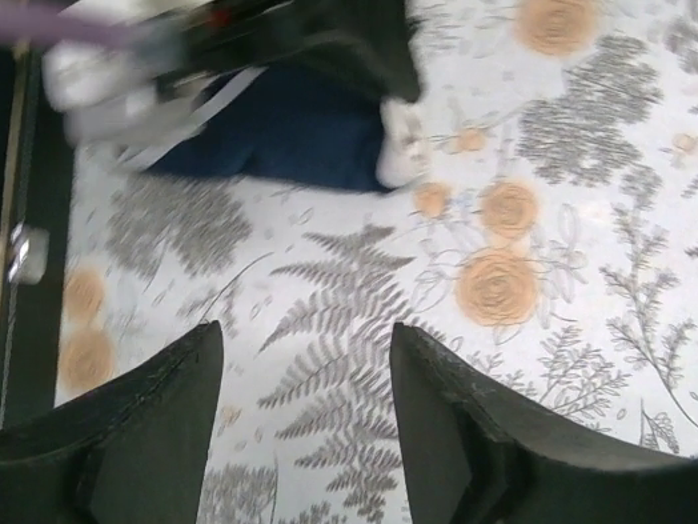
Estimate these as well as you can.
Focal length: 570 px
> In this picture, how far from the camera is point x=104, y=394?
0.093m
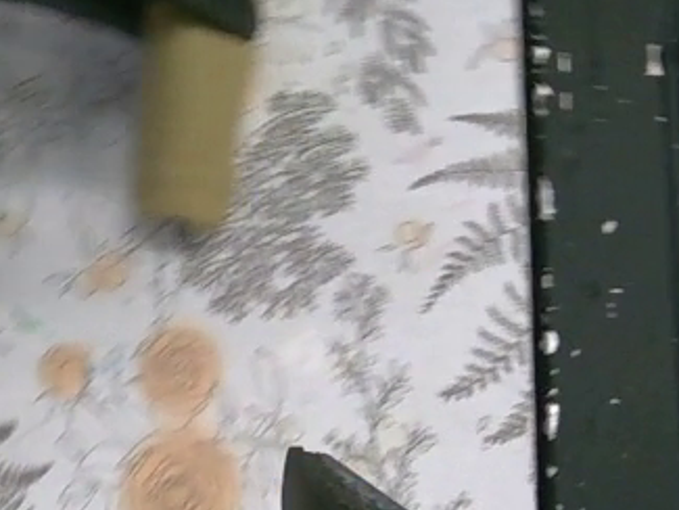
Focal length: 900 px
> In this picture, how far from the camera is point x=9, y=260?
0.305m
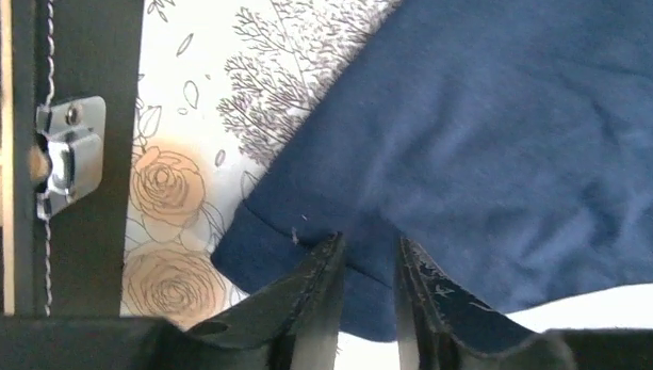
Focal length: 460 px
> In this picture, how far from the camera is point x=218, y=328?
0.076m
